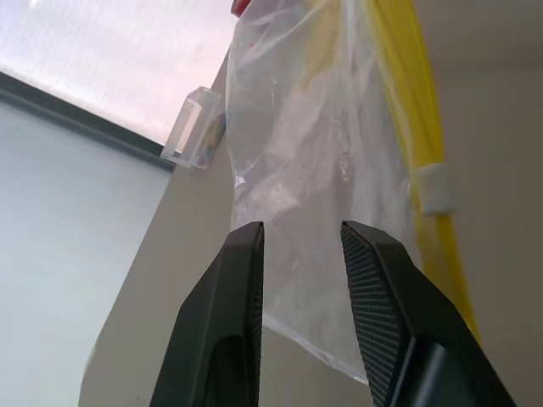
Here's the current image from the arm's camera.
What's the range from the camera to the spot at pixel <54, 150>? I'd estimate 0.783 m.
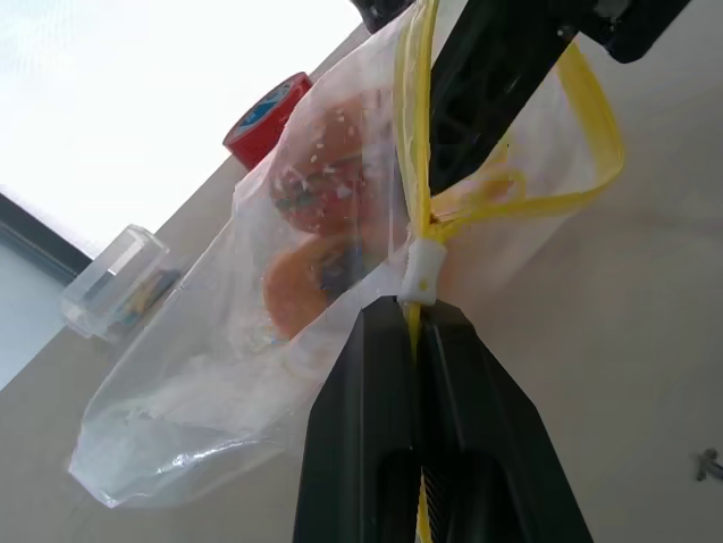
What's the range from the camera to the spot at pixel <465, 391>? I'd estimate 0.066 m.
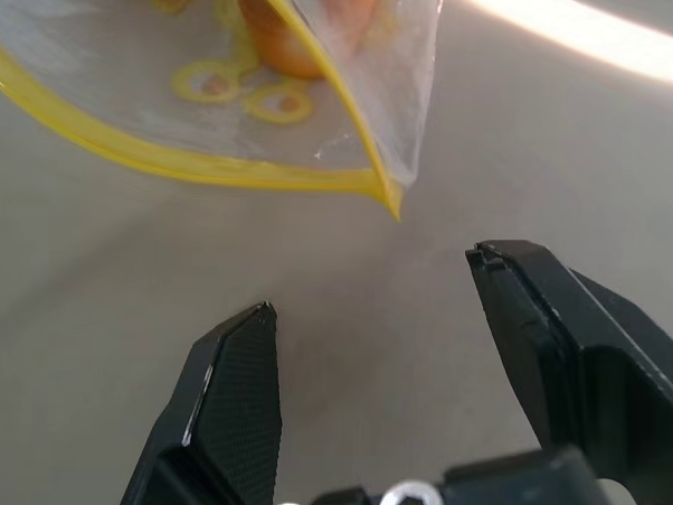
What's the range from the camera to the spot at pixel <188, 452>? I'd estimate 0.063 m.
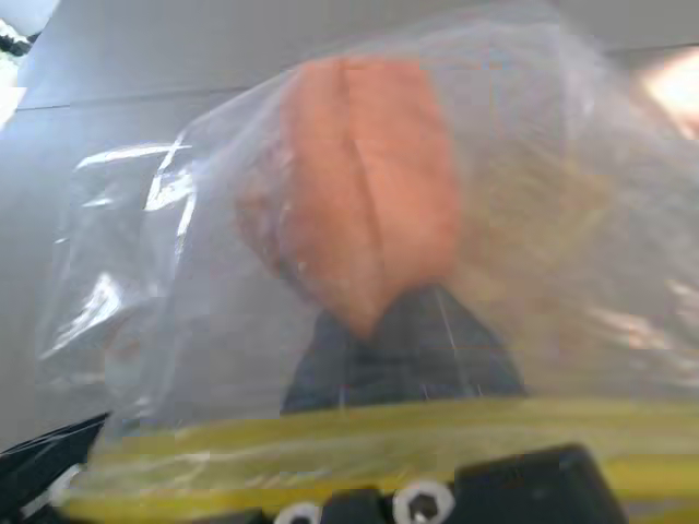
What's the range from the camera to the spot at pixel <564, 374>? I'd estimate 0.132 m.
